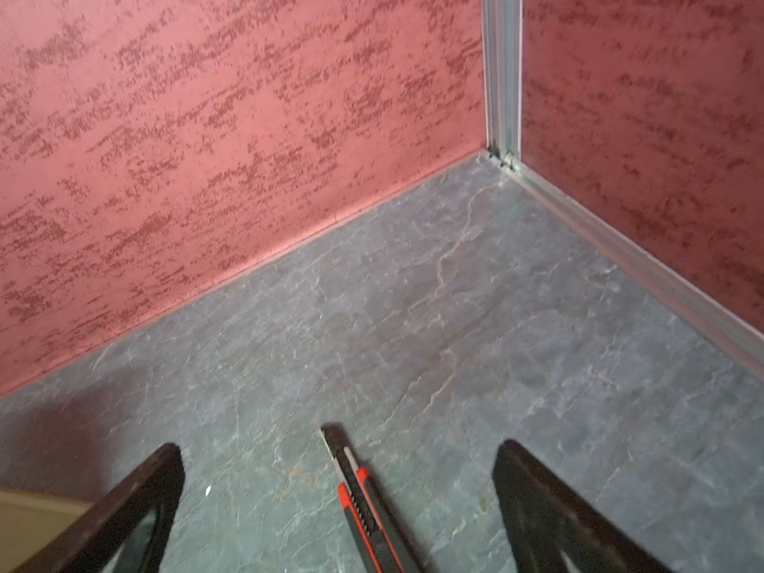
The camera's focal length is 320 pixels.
**Question:** What's the along-axis gap between the gripper tips and the knife at (356, 500)? Use mm.
**Answer:** Roughly 97 millimetres.

**Question:** Self-check: in my camera frame, up or down to aim at the knife at (356, 500)?
**Answer:** Down.

**Question:** how much do we shift the wrist sideways to center the fingers on the knife at (356, 500)
Use mm.
**Answer:** 21 millimetres to the right.

